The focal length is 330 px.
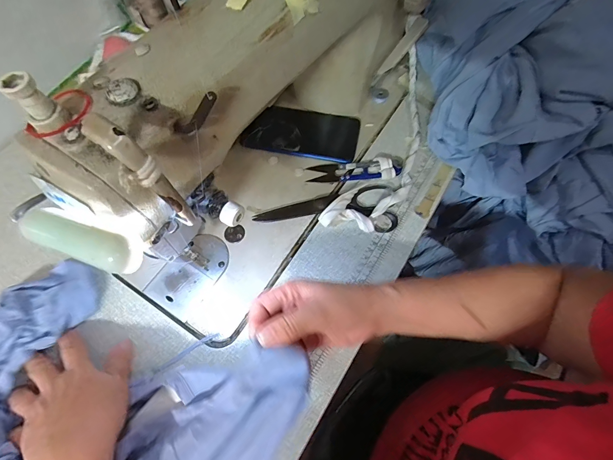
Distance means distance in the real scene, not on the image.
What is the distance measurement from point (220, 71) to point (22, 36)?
0.382 meters

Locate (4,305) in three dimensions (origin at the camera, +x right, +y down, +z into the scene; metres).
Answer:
(-0.306, 0.076, 0.332)

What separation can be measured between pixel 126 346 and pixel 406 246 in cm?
32.1

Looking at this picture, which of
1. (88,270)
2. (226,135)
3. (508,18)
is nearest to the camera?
(226,135)

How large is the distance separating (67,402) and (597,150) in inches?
24.13

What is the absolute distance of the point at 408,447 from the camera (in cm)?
32.3

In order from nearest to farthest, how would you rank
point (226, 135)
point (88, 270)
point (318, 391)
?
point (226, 135)
point (318, 391)
point (88, 270)

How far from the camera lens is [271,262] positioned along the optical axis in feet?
1.247

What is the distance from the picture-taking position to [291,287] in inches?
11.39

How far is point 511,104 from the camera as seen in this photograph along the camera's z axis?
1.310ft

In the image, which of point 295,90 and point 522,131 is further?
point 295,90

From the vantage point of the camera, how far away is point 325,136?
521 mm

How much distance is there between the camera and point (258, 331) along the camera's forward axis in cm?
26.6

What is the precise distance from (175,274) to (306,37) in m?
0.279

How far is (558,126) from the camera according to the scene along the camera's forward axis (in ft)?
1.259

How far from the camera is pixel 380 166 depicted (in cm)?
41.6

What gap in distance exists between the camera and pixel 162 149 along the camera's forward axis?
0.655 ft

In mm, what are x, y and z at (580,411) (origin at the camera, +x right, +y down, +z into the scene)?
(180, 120, 216)

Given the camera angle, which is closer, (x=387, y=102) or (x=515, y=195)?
(x=515, y=195)

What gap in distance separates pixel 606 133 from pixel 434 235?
0.261 m

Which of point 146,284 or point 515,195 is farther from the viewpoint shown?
point 515,195

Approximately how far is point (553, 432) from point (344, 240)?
24.0cm

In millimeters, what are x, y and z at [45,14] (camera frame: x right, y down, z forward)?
(-336, -277, 421)
